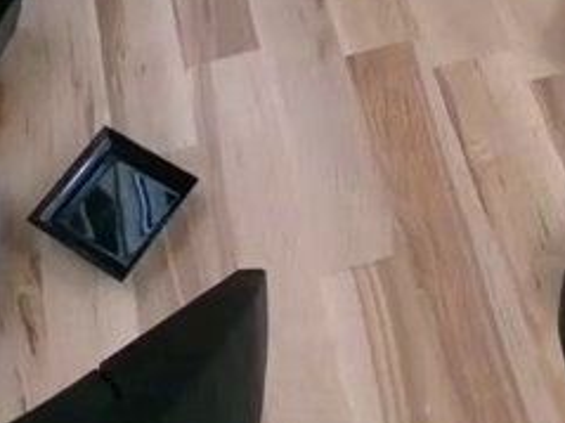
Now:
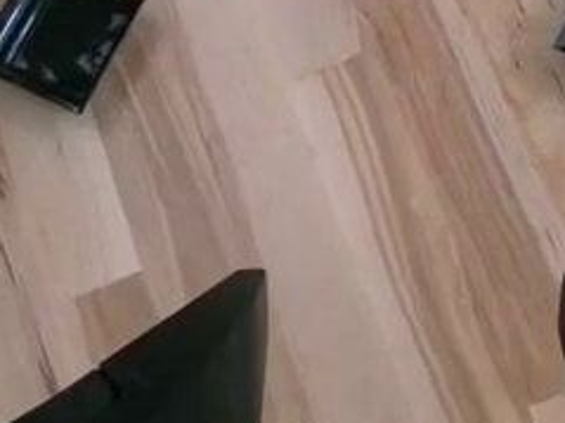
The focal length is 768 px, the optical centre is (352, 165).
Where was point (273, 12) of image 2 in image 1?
[313, 207]
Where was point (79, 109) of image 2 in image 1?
[120, 275]
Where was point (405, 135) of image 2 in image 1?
[425, 341]
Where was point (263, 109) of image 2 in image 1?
[293, 298]
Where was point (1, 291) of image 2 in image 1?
out of view
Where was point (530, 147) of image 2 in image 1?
[545, 368]
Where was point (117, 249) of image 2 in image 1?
hidden
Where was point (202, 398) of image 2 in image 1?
on the gripper
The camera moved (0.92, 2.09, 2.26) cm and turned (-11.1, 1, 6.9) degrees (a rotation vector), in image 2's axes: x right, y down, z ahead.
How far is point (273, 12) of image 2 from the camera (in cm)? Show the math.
Same point in image 1: (313, 207)
Lens distortion: small
With the camera's turn undone = (313, 207) rotated by (11.1, -1, -6.9) degrees = (296, 63)
Disparity in y = 63 - 12 = 51 px
Pixels from centre = 63 - 165 = -102 px
Depth = (focal length * move down - pixels from centre * move ahead) / disparity = (768 * 2.09 - (-102) * 2.26) / 51 = (1605.12 - (-230.52)) / 51 = 1835.64 / 51 = 36.0 cm
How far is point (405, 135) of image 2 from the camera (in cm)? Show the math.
Same point in image 1: (425, 341)
Lens distortion: small
With the camera's turn undone = (425, 341) rotated by (11.1, -1, -6.9) degrees = (421, 181)
Disparity in y = 181 - 135 = 46 px
Pixels from centre = 181 - 165 = 16 px
Depth = (focal length * move down - pixels from centre * move ahead) / disparity = (768 * 2.09 - 16 * 2.26) / 46 = (1605.12 - 36.16) / 46 = 1568.96 / 46 = 34.1 cm
